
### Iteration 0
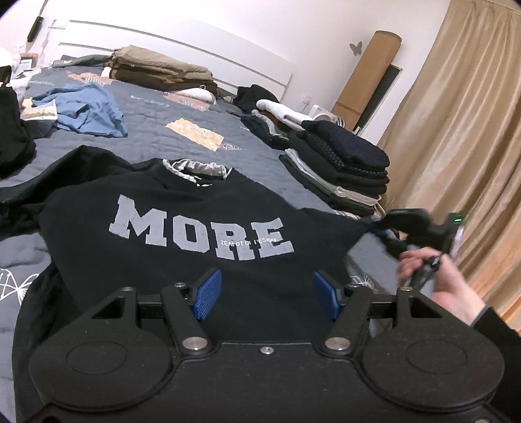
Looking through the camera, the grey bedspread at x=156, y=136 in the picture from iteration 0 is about 600 millimeters away.

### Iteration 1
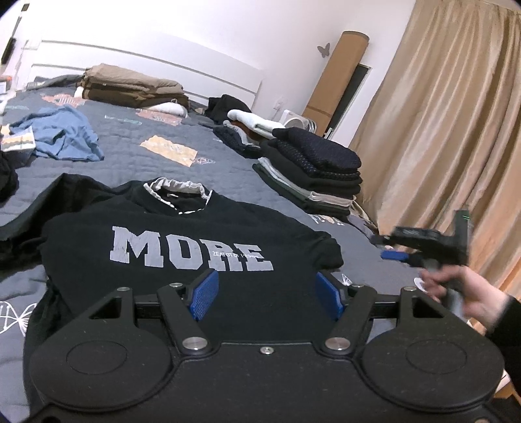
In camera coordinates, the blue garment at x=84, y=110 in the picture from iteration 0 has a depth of 452 millimeters.
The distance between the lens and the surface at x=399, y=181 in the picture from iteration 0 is 1476 millimeters.
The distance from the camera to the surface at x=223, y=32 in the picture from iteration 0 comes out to 1291 millimeters.
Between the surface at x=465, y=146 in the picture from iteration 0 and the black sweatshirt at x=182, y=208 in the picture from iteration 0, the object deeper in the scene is the surface at x=465, y=146 in the picture from iteration 0.
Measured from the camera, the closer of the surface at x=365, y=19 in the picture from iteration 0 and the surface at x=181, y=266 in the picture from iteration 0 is the surface at x=181, y=266 in the picture from iteration 0.
